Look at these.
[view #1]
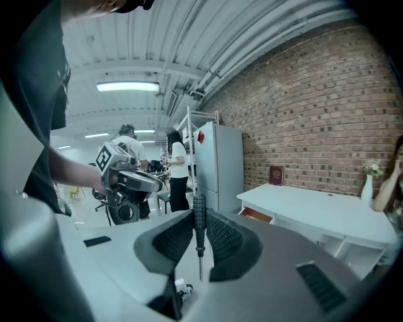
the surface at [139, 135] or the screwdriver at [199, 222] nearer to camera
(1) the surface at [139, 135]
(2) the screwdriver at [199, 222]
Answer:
(2)
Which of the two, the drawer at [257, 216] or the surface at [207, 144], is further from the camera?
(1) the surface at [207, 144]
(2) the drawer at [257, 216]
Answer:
(1)
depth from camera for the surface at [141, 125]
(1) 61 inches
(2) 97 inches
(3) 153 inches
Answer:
(3)
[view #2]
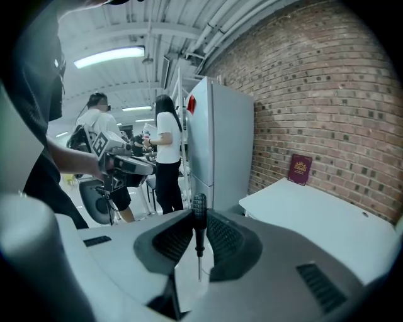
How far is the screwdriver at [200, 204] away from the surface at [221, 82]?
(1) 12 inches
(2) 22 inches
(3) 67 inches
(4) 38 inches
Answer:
(3)
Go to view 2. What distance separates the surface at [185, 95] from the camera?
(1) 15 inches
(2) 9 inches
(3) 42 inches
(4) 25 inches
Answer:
(3)
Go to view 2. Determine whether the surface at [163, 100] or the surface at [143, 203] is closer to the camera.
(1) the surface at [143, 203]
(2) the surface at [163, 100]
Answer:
(2)
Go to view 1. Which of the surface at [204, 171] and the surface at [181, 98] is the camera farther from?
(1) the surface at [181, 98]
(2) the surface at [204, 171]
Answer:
(1)
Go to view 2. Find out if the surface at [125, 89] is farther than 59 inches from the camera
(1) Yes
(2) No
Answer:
(1)
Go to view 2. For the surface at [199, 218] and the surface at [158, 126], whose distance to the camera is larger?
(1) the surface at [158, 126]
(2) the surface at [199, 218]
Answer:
(1)
